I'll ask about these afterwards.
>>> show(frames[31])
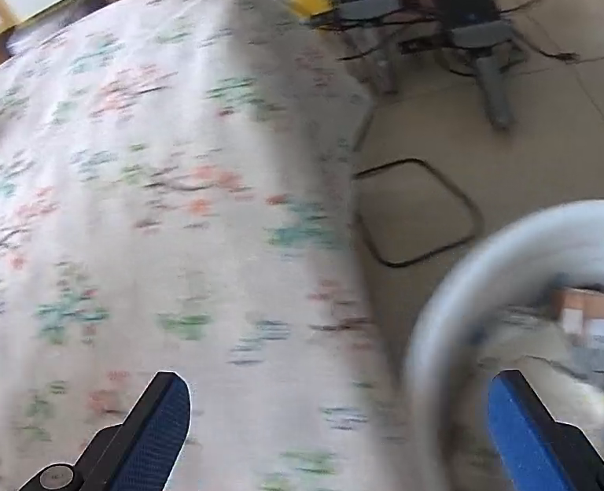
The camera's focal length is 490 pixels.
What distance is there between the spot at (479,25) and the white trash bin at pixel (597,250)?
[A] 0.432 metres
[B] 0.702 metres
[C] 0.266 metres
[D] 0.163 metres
A

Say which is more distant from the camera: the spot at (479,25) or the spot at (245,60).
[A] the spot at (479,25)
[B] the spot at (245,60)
A

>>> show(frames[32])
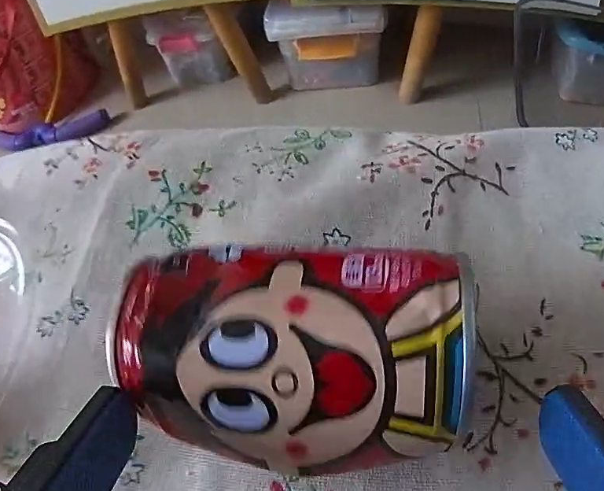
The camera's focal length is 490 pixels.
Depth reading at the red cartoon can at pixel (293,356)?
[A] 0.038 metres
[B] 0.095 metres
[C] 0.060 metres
B

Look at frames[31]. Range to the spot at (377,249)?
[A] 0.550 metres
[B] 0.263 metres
A

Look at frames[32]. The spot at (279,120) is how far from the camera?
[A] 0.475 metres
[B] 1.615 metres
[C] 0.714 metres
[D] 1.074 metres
C

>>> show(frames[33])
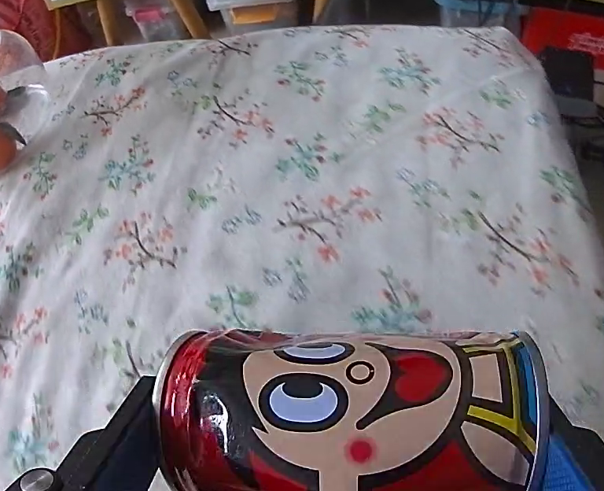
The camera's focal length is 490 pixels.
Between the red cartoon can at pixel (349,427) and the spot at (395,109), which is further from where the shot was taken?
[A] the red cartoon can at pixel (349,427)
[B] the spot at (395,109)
B

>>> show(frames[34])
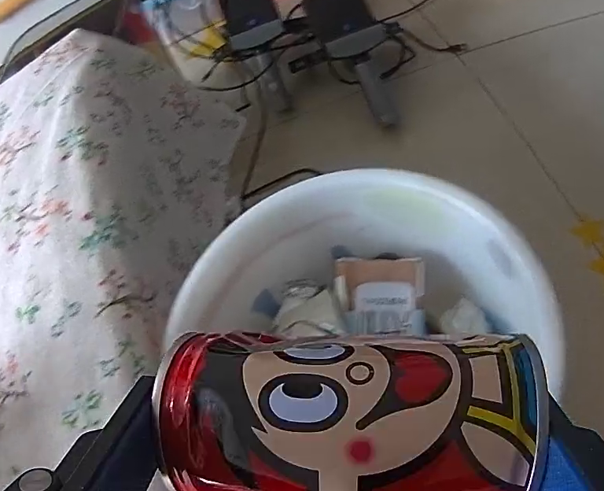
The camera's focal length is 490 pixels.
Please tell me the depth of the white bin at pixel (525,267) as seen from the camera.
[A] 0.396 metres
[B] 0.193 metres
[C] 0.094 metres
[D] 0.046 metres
B

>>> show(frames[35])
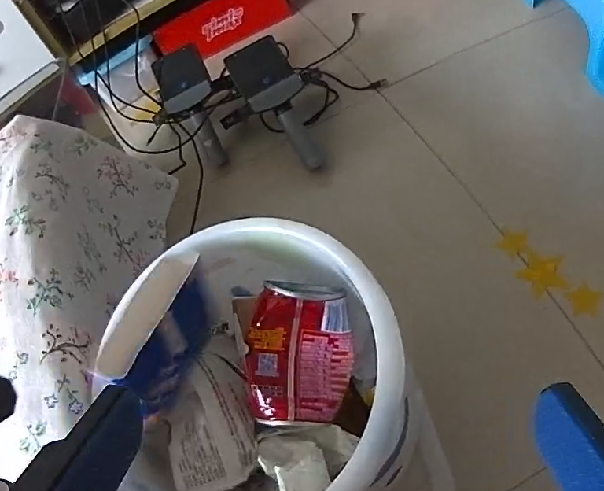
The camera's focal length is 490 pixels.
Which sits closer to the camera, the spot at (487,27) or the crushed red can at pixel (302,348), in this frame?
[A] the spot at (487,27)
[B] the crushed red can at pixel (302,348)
B

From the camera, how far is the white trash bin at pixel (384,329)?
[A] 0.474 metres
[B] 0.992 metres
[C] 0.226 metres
C

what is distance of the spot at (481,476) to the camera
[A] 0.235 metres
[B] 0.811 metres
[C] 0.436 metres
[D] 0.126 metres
C

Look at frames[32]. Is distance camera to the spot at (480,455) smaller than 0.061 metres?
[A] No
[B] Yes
A

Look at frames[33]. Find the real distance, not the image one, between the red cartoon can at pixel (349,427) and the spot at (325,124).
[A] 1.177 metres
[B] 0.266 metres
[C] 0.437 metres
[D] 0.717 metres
B

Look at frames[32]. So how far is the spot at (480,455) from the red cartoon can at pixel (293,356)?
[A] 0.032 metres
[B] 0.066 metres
B

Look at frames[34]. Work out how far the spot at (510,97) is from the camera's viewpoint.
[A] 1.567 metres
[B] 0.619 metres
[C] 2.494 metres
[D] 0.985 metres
B

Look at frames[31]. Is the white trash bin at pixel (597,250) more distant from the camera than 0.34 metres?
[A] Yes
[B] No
B

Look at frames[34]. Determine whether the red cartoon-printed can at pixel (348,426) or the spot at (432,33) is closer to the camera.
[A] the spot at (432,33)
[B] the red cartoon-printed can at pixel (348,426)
B

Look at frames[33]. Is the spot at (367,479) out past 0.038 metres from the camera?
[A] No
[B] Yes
B

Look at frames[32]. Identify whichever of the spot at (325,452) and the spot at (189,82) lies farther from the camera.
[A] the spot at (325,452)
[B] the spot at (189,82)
B

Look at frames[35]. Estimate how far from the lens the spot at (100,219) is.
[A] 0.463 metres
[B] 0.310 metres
A

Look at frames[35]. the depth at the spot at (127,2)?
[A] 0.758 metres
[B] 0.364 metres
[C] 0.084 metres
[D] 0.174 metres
A

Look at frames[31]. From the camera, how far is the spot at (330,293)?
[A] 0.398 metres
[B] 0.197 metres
B

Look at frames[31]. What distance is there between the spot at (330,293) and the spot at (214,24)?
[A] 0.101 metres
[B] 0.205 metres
B

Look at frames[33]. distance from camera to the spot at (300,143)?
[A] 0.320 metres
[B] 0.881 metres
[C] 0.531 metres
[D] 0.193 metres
A

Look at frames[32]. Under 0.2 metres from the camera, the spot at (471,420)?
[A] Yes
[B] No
A

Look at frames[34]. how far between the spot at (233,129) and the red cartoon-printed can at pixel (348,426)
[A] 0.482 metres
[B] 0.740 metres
A

